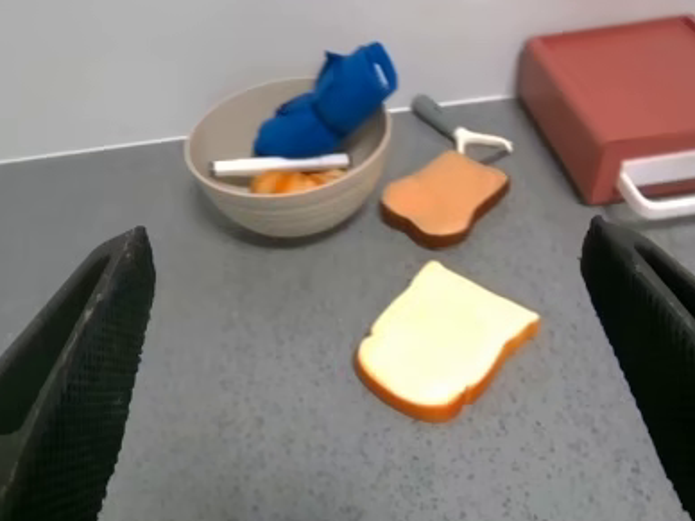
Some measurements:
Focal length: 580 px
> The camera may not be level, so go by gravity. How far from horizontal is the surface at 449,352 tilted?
1 deg
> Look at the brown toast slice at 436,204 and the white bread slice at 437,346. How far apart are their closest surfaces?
32 mm
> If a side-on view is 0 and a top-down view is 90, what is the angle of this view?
46 deg
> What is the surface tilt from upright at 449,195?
88 deg
